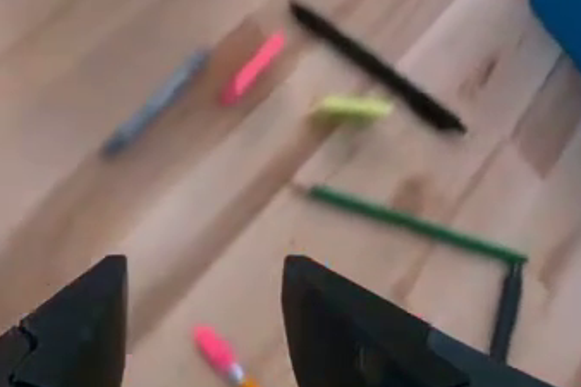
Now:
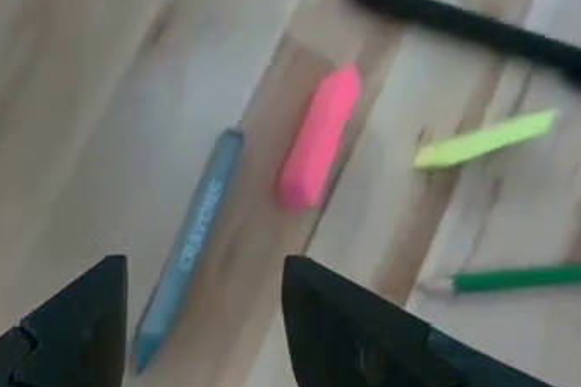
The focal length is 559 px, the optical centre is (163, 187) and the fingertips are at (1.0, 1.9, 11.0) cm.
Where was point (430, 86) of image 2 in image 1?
[327, 76]
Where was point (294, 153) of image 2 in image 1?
[236, 78]
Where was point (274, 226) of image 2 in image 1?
[213, 112]
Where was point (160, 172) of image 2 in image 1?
[156, 53]
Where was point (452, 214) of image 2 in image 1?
[322, 152]
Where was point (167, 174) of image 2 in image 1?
[159, 58]
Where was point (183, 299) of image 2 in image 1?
[147, 126]
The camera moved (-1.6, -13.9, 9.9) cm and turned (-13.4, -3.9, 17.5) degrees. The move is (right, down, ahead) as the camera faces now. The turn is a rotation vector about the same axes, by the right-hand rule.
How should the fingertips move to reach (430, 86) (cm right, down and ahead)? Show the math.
Match in image 1: (327, 76)
Lens distortion: small
Corrected for the turn = (327, 76) rotated by (13.4, 3.9, -17.5) degrees = (318, -129)
Shift in y = -129 − 86 = -215 px
Pixels from centre = -129 − 187 = -316 px
Depth = (focal length × move down − pixels from centre × move ahead) / shift = (559 × (-13.9) − (-316) × 9.9) / (-215) = (-7770.1 − (-3128.4)) / (-215) = -4641.7 / (-215) = 21.6 cm
Right of the camera = (x − centre x) × depth / focal length = (430 − 163) × 21.6 / 559 = 10.3 cm
Down from the camera = (y − centre y) × depth / focal length = (86 − 187) × 21.6 / 559 = -3.9 cm
Offset = (right, down, depth) − fingertips = (10.3, -3.9, 21.6) − (1.0, 1.9, 11.0) = (9.3, -5.8, 10.6) cm
Would the fingertips close on that exact spot? no
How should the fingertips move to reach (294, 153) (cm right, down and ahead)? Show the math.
Match in image 1: (236, 78)
Lens distortion: small
Corrected for the turn = (236, 78) rotated by (13.4, 3.9, -17.5) degrees = (222, -92)
Shift in y = -92 − 153 = -245 px
Pixels from centre = -92 − 187 = -279 px
Depth = (focal length × move down − pixels from centre × move ahead) / shift = (559 × (-13.9) − (-279) × 9.9) / (-245) = (-7770.1 − (-2762.1)) / (-245) = -5008 / (-245) = 20.4 cm
Right of the camera = (x − centre x) × depth / focal length = (294 − 163) × 20.4 / 559 = 4.8 cm
Down from the camera = (y − centre y) × depth / focal length = (153 − 187) × 20.4 / 559 = -1.2 cm
Offset = (right, down, depth) − fingertips = (4.8, -1.2, 20.4) − (1.0, 1.9, 11.0) = (3.8, -3.1, 9.4) cm
Would the fingertips close on that exact spot? no
